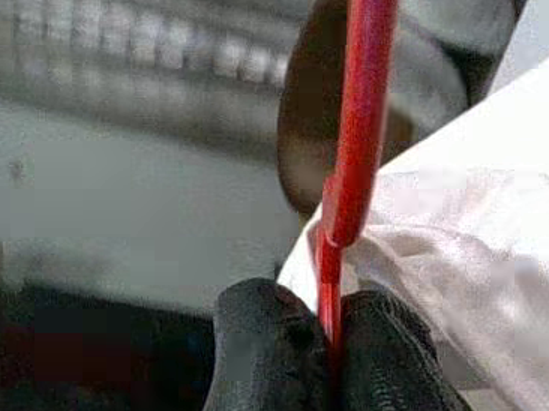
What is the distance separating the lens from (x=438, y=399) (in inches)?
2.50

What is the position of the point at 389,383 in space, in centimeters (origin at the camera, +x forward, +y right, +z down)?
(6.6, 1.3, 2.0)

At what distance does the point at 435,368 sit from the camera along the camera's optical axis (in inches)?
2.77

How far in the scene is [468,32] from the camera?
40.72 inches

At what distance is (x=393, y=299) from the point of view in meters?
0.083

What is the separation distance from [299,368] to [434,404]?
1.5cm

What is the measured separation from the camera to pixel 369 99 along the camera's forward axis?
6.4 cm

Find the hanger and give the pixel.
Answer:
(362, 96)

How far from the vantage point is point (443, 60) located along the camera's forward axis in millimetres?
1086

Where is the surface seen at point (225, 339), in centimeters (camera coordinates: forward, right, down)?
(7.4, -0.6, 1.7)

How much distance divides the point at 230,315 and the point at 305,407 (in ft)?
0.064

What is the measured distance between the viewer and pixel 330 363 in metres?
0.072

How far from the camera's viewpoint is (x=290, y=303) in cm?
7.9
